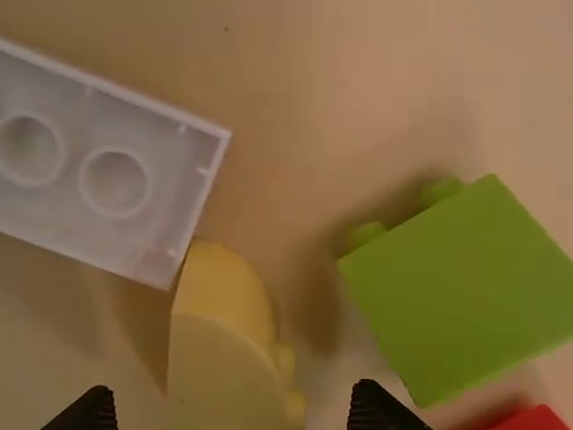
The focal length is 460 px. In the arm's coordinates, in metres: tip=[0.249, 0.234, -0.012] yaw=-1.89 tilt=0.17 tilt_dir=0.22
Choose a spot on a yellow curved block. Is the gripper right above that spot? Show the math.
Yellow curved block: pixel (223, 424)
Where the gripper would land: (234, 408)
Gap right in the image ≈ 0.000 m
Gap up in the image ≈ 0.009 m (as if seen from straight overhead; perspective puts the point's pixel below the landing spot)
Image right, in the arm's axes = (cos(yaw), sin(yaw)) = (cos(-1.89), sin(-1.89)) = (-0.314, -0.949)
Image up, in the arm's axes = (-sin(yaw), cos(yaw)) = (0.949, -0.314)
Move = gap right · image right + gap up · image up = 0.000 · (-0.314, -0.949) + 0.009 · (0.949, -0.314) = (0.009, -0.003) m
New position = tip + move = (0.249, 0.234) + (0.009, -0.003) = (0.258, 0.231) m
Length of the move = √(0.009² + (-0.003)²) = 0.009 m
Lined up (within 0.02 m)? 0.009 < 0.02, so yes
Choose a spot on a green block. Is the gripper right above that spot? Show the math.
Green block: pixel (478, 291)
Where the gripper would land: (234, 408)
Gap right in the image ≈ 0.042 m
Gap up in the image ≈ 0.030 m
Image right, in the arm's axes = (cos(yaw), sin(yaw)) = (cos(-1.89), sin(-1.89)) = (-0.314, -0.949)
Image up, in the arm's axes = (-sin(yaw), cos(yaw)) = (0.949, -0.314)
Move = gap right · image right + gap up · image up = 0.042 · (-0.314, -0.949) + 0.030 · (0.949, -0.314) = (0.015, -0.049) m
New position = tip + move = (0.249, 0.234) + (0.015, -0.049) = (0.264, 0.185) m
Length of the move = √(0.015² + (-0.049)²) = 0.051 m
Lined up (within 0.02 m)? 0.051 ≥ 0.02, so no
